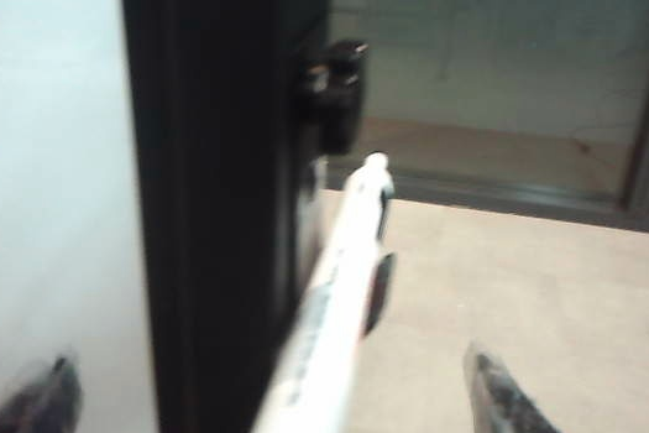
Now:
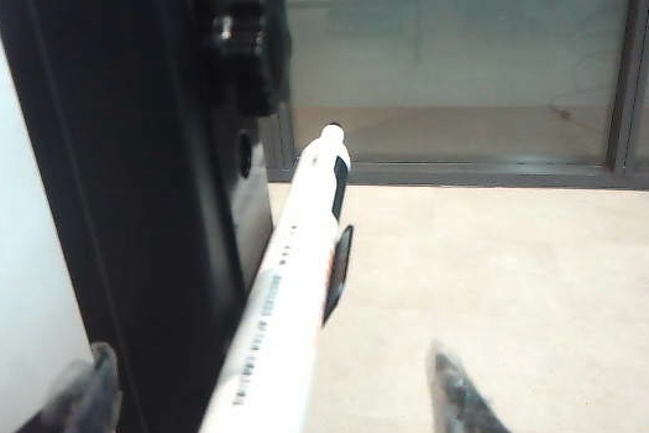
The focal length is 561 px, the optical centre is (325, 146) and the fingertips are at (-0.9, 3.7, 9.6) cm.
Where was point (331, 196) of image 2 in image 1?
[375, 224]
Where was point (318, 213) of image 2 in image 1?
[363, 239]
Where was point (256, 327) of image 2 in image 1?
[306, 341]
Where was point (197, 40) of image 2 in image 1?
[295, 87]
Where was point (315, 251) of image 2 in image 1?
[358, 275]
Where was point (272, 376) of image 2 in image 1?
[318, 384]
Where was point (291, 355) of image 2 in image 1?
[334, 368]
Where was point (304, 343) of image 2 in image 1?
[344, 358]
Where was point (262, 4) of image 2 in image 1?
[352, 63]
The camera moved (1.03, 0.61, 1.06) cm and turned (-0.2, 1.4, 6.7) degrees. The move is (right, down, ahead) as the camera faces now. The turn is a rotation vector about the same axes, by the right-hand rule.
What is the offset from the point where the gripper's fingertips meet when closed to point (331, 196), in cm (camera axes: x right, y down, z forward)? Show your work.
In image 1: (375, 224)
Lens distortion: small
Corrected for the turn = (375, 224) rotated by (0.2, -1.4, -6.7) degrees = (370, 216)
Disparity in x = 370 - 331 = 39 px
Pixels from centre = 370 - 325 = 45 px
Depth = (focal length · move right - pixels from centre · move ahead) / disparity = (561 · 1.03 - 45 · 1.06) / 39 = (577.83 - 47.7) / 39 = 530.13 / 39 = 13.6 cm
Right of the camera = (x - centre x) · depth / focal length = (331 - 325) · 13.6 / 561 = 0.1 cm
Down from the camera = (y - centre y) · depth / focal length = (196 - 146) · 13.6 / 561 = 1.2 cm
From the fingertips = (right, down, depth) - fingertips = (0.1, 1.2, 13.6) - (-0.9, 3.7, 9.6) = (1.0, -2.5, 4.0) cm
Between the fingers? no
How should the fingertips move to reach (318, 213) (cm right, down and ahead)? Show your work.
In image 1: (363, 239)
Lens distortion: small
Corrected for the turn = (363, 239) rotated by (0.2, -1.4, -6.7) degrees = (360, 233)
Disparity in x = 360 - 318 = 42 px
Pixels from centre = 360 - 325 = 35 px
Depth = (focal length · move right - pixels from centre · move ahead) / disparity = (561 · 1.03 - 35 · 1.06) / 42 = (577.83 - 37.1) / 42 = 540.73 / 42 = 12.9 cm
Right of the camera = (x - centre x) · depth / focal length = (318 - 325) · 12.9 / 561 = -0.2 cm
Down from the camera = (y - centre y) · depth / focal length = (213 - 146) · 12.9 / 561 = 1.5 cm
From the fingertips = (right, down, depth) - fingertips = (-0.2, 1.5, 12.9) - (-0.9, 3.7, 9.6) = (0.7, -2.2, 3.3) cm
Between the fingers? no
